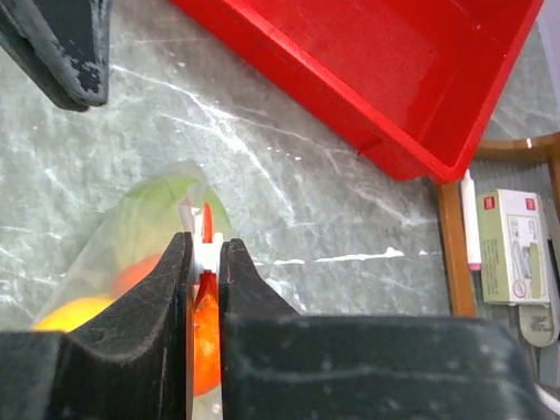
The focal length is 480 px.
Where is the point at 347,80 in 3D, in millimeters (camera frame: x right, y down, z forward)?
(71, -139, 516)

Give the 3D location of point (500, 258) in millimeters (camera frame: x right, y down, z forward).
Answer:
(212, 47, 492)

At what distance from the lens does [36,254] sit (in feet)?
1.199

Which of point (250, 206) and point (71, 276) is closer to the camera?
point (71, 276)

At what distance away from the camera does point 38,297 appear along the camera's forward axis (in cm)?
36.1

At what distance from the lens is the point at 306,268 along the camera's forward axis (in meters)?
0.459

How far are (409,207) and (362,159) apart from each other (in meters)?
0.073

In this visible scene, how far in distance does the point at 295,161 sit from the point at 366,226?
0.098 meters

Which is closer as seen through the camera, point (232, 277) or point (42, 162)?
point (232, 277)

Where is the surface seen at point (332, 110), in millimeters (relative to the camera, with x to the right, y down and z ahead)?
(48, -95, 461)

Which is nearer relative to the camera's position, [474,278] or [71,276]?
[71,276]

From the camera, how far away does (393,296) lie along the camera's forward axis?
49.2cm

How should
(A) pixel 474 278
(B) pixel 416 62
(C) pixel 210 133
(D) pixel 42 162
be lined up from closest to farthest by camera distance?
1. (D) pixel 42 162
2. (C) pixel 210 133
3. (A) pixel 474 278
4. (B) pixel 416 62

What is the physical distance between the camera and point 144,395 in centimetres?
5.3

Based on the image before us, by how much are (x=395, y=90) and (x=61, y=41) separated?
0.462 m

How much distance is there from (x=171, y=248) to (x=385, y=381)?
10.8cm

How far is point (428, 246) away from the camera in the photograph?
521 millimetres

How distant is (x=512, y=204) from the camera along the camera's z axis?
504 mm

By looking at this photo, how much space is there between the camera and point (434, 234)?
0.527 metres

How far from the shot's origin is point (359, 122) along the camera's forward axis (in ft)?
1.424

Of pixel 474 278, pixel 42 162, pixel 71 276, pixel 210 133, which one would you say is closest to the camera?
pixel 71 276

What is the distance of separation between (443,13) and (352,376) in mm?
640

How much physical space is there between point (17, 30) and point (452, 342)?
0.135m
